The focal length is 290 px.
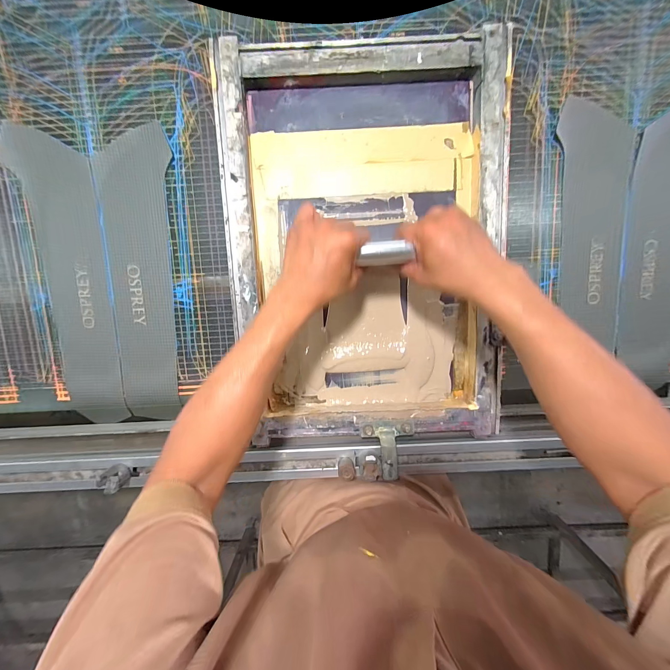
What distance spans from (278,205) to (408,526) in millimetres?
443

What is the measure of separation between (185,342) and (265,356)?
23.9 centimetres

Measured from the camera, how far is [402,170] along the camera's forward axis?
0.427 m

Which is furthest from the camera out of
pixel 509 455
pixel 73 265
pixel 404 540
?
pixel 509 455

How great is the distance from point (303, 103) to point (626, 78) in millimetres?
458

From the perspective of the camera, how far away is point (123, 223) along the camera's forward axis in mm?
438

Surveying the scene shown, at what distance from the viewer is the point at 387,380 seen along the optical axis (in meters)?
0.472

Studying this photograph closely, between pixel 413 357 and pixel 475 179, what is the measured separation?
0.277m

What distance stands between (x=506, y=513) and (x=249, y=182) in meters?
1.716

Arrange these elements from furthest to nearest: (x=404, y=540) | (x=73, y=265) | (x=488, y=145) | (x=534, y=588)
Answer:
(x=73, y=265)
(x=488, y=145)
(x=404, y=540)
(x=534, y=588)

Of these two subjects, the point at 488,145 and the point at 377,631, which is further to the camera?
the point at 488,145

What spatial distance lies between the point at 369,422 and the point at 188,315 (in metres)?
0.331

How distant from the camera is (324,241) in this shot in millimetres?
299

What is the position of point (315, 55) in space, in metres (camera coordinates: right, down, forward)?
(-0.025, -0.369, 0.384)

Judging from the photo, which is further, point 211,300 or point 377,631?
point 211,300

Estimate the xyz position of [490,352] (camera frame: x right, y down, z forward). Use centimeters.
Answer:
(23.5, 2.7, 44.1)

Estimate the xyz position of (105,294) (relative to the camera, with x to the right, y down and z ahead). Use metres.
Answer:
(-0.358, -0.064, 0.455)

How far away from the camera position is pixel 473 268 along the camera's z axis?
289 millimetres

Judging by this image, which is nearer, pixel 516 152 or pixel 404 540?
pixel 404 540

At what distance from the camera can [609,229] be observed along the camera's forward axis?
435mm

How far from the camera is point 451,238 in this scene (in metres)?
0.297

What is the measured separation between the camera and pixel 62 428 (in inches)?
18.58

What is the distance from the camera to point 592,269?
0.450m
